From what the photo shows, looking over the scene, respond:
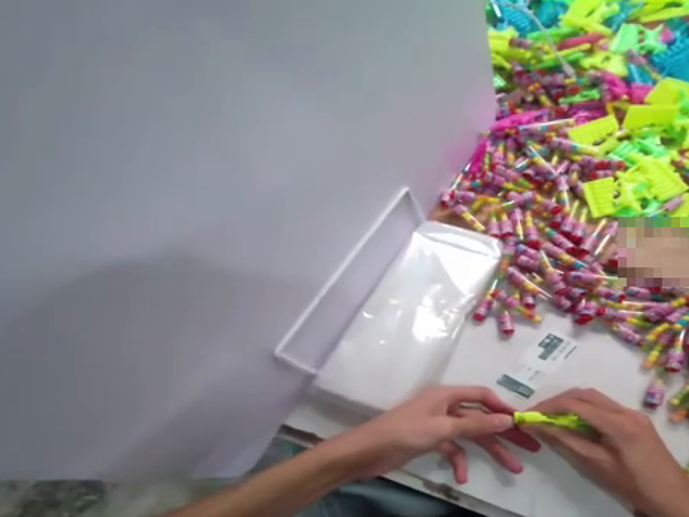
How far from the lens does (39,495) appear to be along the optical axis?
1059 millimetres

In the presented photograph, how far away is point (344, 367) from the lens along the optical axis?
1.391ft

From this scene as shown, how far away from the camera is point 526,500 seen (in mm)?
320

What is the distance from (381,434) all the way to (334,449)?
1.33 inches

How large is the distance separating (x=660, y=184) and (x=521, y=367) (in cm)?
28.8

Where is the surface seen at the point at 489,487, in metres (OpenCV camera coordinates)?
(0.115, 0.248, 0.336)

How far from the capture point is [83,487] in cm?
105.5

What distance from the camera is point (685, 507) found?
0.786 ft

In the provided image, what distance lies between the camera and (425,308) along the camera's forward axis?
0.431 meters

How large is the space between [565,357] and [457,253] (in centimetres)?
17.1

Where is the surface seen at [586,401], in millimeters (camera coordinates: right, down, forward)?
(181, 143, 308)

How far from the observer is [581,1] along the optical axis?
0.605m

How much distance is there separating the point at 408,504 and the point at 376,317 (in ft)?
0.840

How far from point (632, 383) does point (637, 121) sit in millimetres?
373

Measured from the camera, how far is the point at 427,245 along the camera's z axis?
0.477 meters

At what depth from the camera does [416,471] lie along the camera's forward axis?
1.188ft

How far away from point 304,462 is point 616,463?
216 millimetres

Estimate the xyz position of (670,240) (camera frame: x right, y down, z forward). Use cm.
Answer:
(32.5, -2.8, 42.1)
